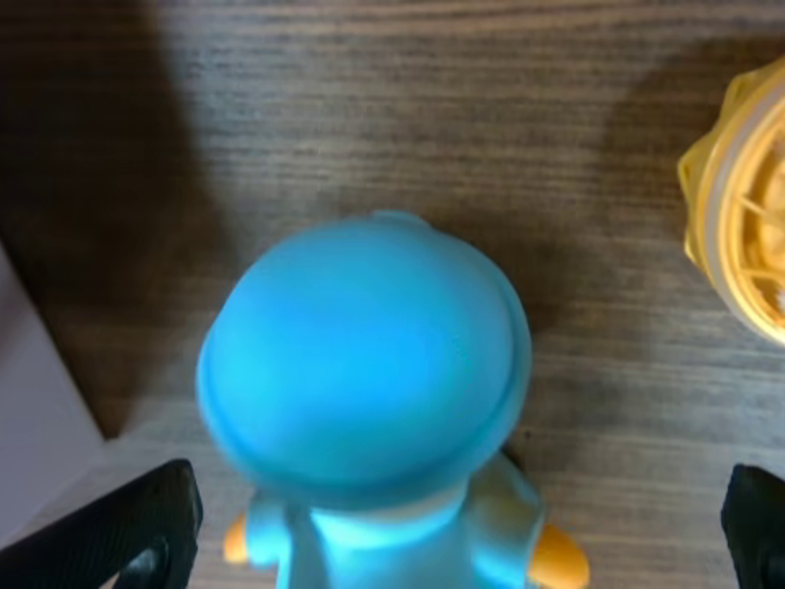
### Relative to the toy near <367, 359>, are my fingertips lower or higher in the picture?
lower

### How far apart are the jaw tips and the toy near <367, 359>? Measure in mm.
38 mm

